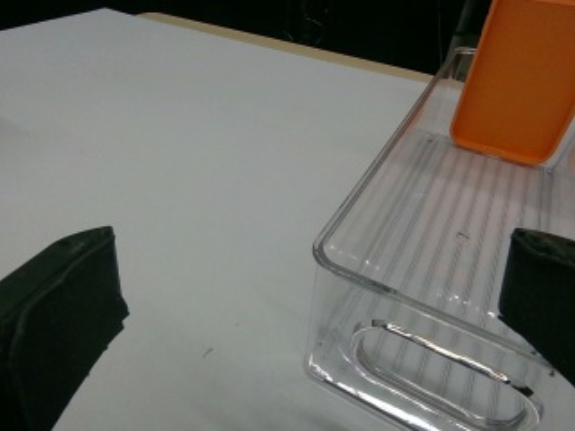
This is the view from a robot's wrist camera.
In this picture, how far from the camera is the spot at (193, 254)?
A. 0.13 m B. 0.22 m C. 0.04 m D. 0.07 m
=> B.
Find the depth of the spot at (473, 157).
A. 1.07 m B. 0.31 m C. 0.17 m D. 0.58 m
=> B.
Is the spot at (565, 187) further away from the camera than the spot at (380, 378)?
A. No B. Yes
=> B.
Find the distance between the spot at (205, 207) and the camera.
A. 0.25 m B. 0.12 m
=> A.
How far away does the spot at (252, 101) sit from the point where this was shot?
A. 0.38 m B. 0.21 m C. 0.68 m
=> A.
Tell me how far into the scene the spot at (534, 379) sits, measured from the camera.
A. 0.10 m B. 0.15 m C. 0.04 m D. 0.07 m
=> A.
